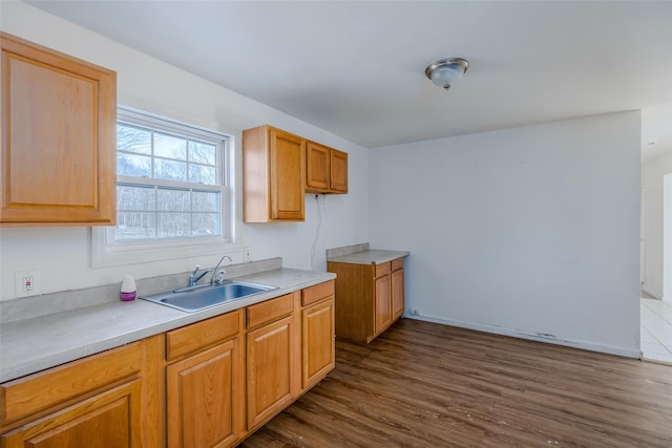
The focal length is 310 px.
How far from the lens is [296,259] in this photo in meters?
3.13

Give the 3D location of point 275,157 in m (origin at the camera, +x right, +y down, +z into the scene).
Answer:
(-0.48, -0.53, 2.45)

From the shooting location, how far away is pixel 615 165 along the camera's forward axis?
3.03 meters

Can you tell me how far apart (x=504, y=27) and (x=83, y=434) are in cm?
269

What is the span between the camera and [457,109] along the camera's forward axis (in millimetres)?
2898

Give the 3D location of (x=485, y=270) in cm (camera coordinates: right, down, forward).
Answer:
(179, 55, 366)

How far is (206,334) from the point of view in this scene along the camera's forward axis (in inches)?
62.1

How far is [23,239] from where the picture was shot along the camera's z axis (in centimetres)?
146

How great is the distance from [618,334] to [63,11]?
494cm

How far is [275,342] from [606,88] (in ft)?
10.5

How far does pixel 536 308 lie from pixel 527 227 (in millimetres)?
911

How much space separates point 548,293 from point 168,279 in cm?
369

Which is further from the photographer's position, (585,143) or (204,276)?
(585,143)

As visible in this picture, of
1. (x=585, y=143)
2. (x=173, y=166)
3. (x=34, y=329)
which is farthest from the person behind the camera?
(x=585, y=143)

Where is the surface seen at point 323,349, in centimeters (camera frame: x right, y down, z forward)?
(-10, 103, 249)

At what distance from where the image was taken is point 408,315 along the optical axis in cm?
419

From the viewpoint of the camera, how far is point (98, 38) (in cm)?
173

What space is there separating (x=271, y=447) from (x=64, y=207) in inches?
67.0

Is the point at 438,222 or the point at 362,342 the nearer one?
the point at 362,342

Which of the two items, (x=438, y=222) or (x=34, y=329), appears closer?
(x=34, y=329)

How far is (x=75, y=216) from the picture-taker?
138 cm

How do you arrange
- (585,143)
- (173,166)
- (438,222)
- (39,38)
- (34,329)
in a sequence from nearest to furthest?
(34,329), (39,38), (173,166), (585,143), (438,222)

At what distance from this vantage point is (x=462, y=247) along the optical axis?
12.5ft
